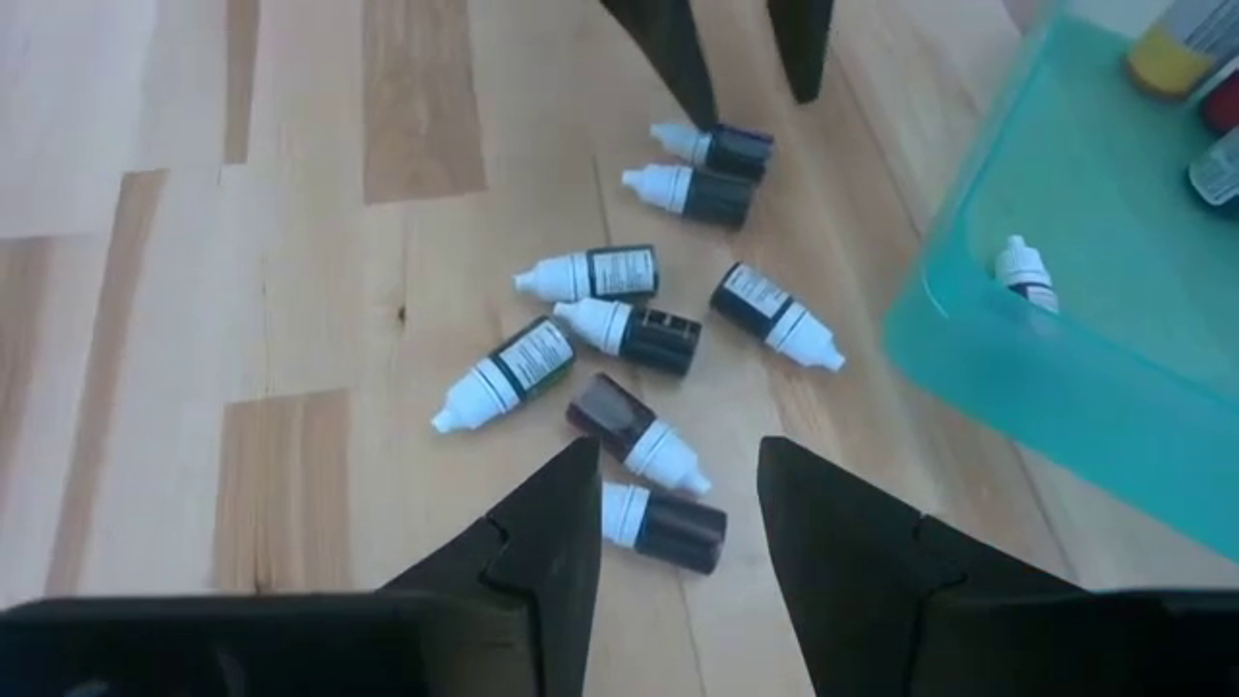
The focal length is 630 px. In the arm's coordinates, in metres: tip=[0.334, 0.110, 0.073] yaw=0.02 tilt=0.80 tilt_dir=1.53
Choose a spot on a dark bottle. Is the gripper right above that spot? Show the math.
Dark bottle: pixel (663, 523)
Spot straight below the gripper: (641, 528)
Offset right in the image ≈ 0.007 m
Offset up in the image ≈ 0.001 m
Image right, in the arm's axes = (cos(yaw), sin(yaw)) = (cos(0.02), sin(0.02)) = (1.000, 0.020)
Image up, in the arm's axes = (-sin(yaw), cos(yaw)) = (-0.020, 1.000)
Move = offset right * image right + offset up * image up = 0.007 * (1.000, 0.020) + 0.001 * (-0.020, 1.000) = (0.007, 0.001) m
Goal = tip + move = (0.334, 0.110) + (0.007, 0.001) = (0.341, 0.111) m
Length of the move = sqrt(0.007^2 + 0.001^2) = 0.007 m
Lined up (within 0.02 m)? 0.007 < 0.02, so yes
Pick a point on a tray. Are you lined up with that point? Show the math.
Tray: pixel (1104, 233)
Spot straight below the gripper: (641, 528)
Offset right in the image ≈ 0.191 m
Offset up in the image ≈ 0.121 m
Image right, in the arm's axes = (cos(yaw), sin(yaw)) = (cos(0.02), sin(0.02)) = (1.000, 0.020)
Image up, in the arm's axes = (-sin(yaw), cos(yaw)) = (-0.020, 1.000)
Move = offset right * image right + offset up * image up = 0.191 * (1.000, 0.020) + 0.121 * (-0.020, 1.000) = (0.189, 0.125) m
Goal = tip + move = (0.334, 0.110) + (0.189, 0.125) = (0.523, 0.235) m
Length of the move = sqrt(0.189^2 + 0.125^2) = 0.227 m
Lined up (within 0.02 m)? 0.227 >= 0.02, so no
